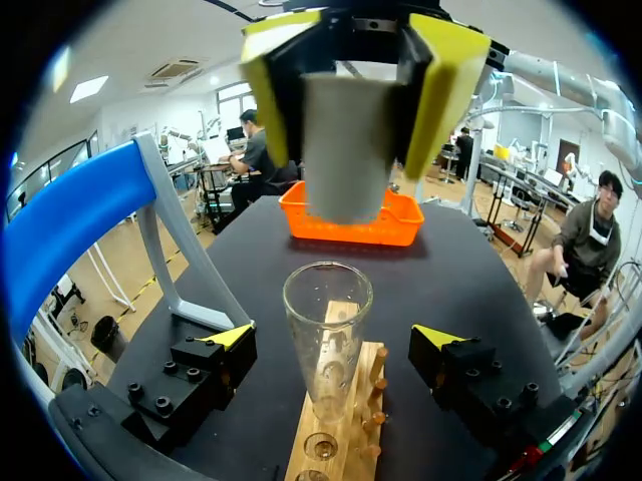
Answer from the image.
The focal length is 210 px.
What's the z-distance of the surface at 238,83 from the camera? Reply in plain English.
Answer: It's roughly 152.7 inches from the lens.
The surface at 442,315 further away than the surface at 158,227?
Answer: no
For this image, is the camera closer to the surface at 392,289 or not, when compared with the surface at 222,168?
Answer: yes
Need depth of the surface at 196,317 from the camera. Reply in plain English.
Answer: About 10.5 inches.
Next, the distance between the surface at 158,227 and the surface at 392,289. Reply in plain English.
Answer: approx 128.6 inches
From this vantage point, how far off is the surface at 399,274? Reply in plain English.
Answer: I'd say 14.4 inches.
